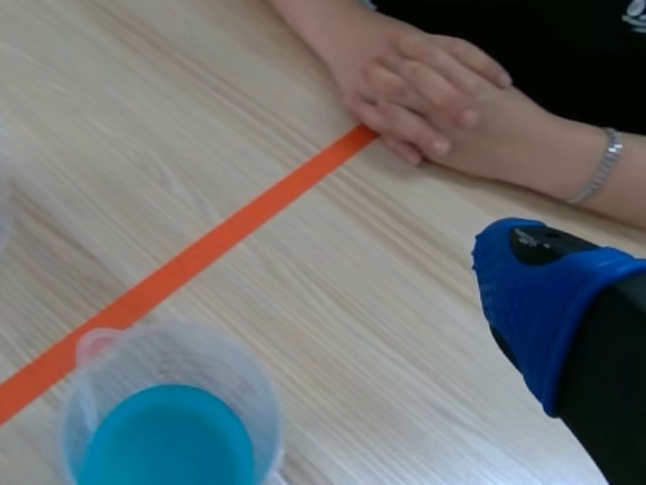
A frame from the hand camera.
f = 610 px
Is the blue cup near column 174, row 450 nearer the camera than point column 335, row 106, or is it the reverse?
the blue cup near column 174, row 450
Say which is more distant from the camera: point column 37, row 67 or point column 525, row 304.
point column 37, row 67
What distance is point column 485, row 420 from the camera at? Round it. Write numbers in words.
fifteen inches
